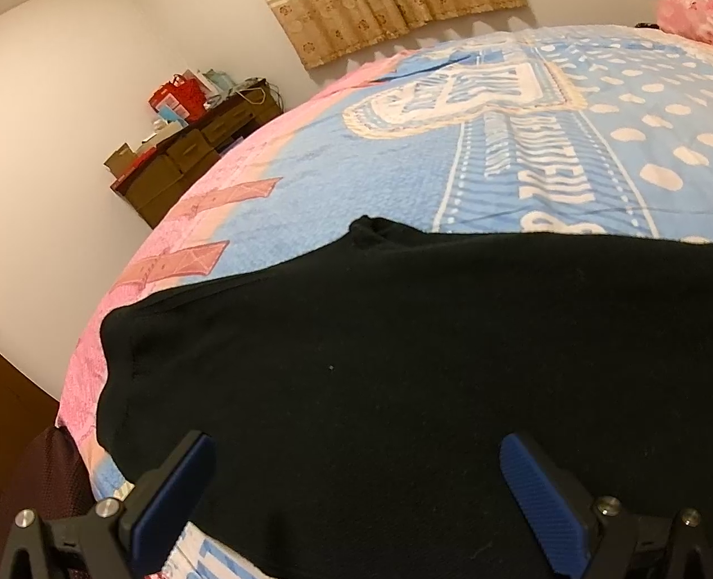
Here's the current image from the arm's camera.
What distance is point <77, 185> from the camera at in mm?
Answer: I'd say 1518 millimetres.
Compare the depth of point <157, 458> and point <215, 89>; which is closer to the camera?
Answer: Point <157, 458> is closer to the camera.
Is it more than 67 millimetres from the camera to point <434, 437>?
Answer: yes
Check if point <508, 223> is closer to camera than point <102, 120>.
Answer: yes
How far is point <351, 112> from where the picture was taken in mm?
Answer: It's roughly 490 millimetres from the lens.
